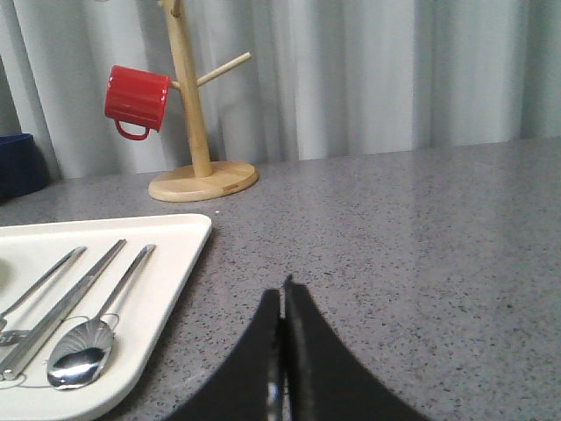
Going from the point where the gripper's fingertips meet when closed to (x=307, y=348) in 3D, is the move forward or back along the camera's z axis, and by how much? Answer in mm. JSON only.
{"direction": "back", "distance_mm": 35}

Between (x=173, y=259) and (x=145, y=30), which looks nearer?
(x=173, y=259)

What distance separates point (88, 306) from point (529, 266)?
1.089 feet

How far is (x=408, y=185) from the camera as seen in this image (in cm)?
51.3

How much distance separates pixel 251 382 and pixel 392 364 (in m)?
0.195

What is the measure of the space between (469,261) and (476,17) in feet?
1.346

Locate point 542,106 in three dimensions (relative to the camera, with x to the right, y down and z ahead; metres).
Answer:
(0.388, -0.138, 0.639)

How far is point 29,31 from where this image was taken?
0.627 meters

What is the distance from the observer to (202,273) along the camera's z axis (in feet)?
1.189

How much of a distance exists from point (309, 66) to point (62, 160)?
0.415 meters

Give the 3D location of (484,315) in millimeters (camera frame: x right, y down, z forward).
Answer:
(131, 73, 276)

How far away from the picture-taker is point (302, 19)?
58.4 cm

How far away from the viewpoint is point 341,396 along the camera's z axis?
6.7 centimetres

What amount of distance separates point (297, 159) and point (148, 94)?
0.828 ft

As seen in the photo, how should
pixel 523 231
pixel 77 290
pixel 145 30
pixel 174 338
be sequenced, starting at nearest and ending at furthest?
pixel 174 338, pixel 77 290, pixel 523 231, pixel 145 30

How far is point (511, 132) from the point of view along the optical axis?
647 millimetres

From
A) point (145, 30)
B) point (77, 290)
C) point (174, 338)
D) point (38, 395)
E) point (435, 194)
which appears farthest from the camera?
point (145, 30)

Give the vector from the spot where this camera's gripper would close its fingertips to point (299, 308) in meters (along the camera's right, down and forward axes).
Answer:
(0.002, -0.007, -0.018)

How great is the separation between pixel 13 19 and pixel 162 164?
0.957 ft

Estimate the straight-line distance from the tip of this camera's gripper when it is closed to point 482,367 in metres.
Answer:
0.170

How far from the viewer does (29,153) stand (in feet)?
2.083

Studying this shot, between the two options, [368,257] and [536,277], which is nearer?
[536,277]

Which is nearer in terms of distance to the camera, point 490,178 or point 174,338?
point 174,338

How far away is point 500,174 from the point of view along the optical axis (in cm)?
52.3

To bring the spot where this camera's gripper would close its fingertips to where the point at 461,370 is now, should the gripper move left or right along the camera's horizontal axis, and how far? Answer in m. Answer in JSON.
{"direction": "right", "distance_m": 0.096}

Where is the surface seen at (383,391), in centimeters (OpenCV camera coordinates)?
(1.6, 3.0, 6.8)

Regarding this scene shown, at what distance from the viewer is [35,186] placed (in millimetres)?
642
